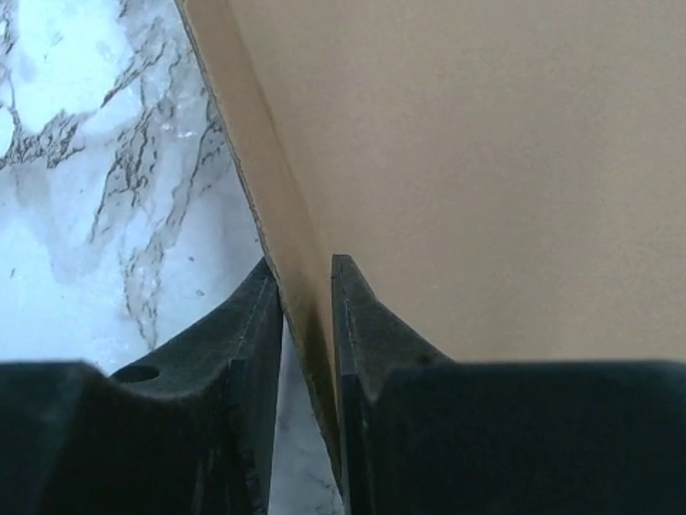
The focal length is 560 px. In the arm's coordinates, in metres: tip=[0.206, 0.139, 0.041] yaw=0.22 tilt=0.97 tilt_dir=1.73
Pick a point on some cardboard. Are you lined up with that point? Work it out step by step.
Cardboard: at (494, 70)
Where the gripper would land, going straight down: (308, 267)
Gap right in the image ≈ 0.063 m
Gap up in the image ≈ 0.065 m
Image right, in the arm's axes = (cos(yaw), sin(yaw)) = (cos(0.22), sin(0.22)) = (0.976, 0.218)
Image up, in the arm's axes = (-sin(yaw), cos(yaw)) = (-0.218, 0.976)
Move = gap right · image right + gap up · image up = 0.063 · (0.976, 0.218) + 0.065 · (-0.218, 0.976) = (0.047, 0.077) m
Target = tip + move = (0.206, 0.139) + (0.047, 0.077) = (0.253, 0.216) m
Distance to move = √(0.047² + 0.077²) = 0.090 m
Lined up (within 0.02 m)? 0.090 ≥ 0.02, so no
